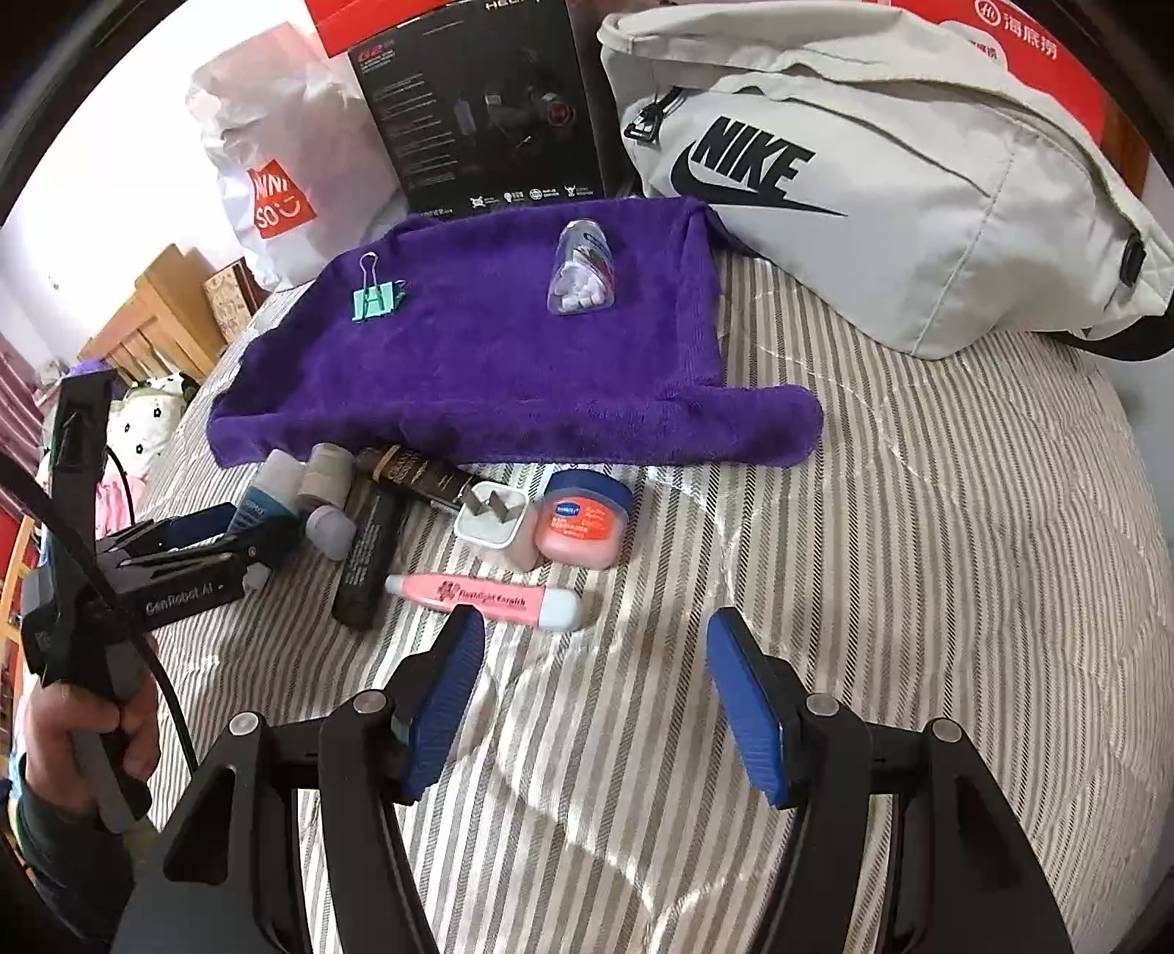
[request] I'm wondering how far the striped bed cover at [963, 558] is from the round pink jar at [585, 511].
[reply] 6.8 in
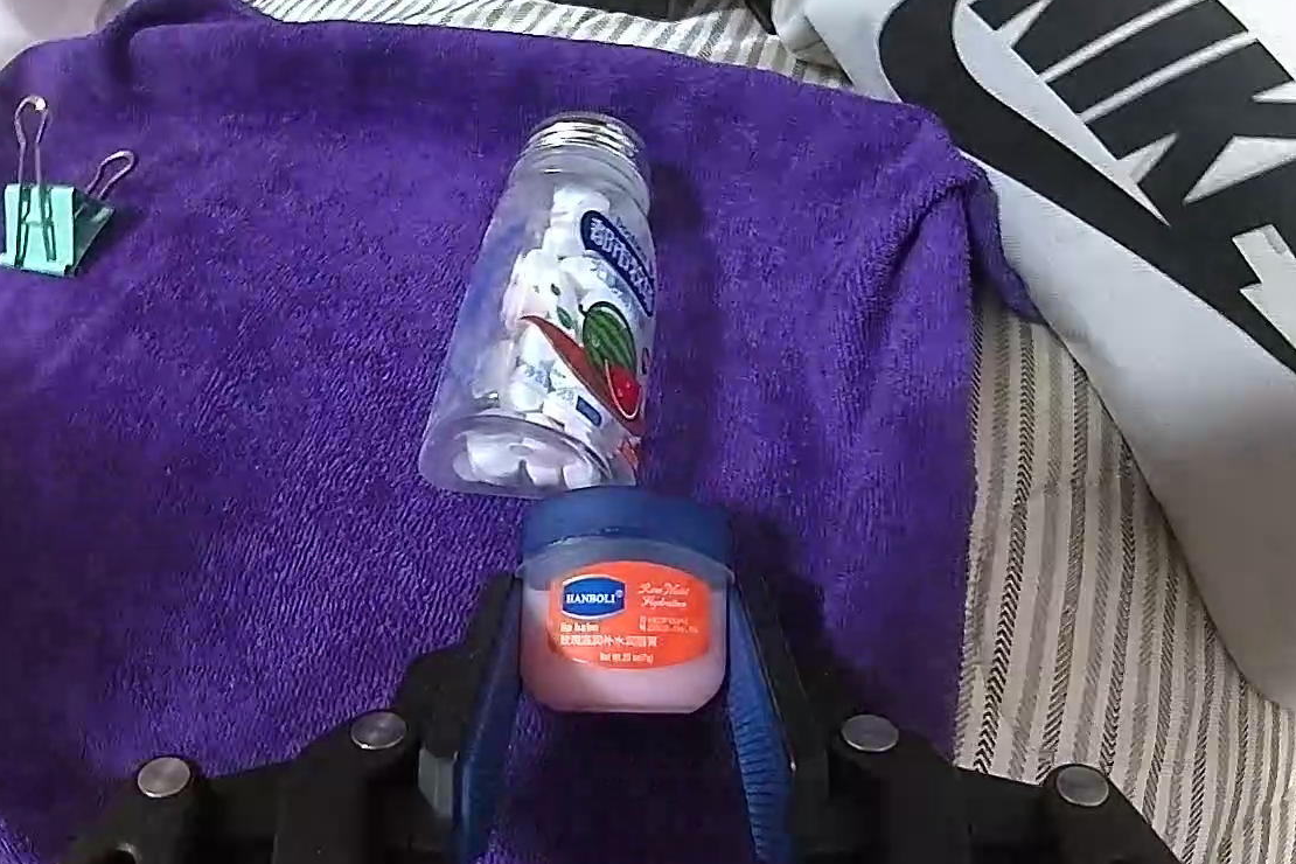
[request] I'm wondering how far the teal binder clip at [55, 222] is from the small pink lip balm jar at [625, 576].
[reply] 7.6 in
